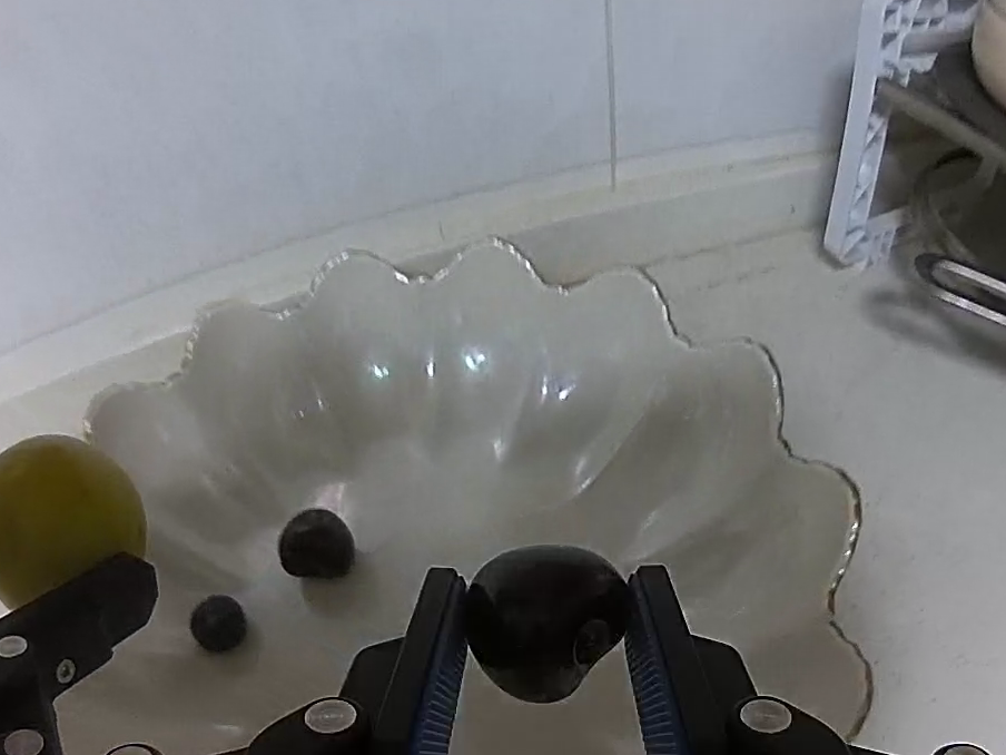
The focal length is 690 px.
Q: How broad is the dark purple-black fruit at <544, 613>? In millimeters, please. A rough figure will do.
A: 28
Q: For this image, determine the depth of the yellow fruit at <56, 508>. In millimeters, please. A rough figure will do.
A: 115
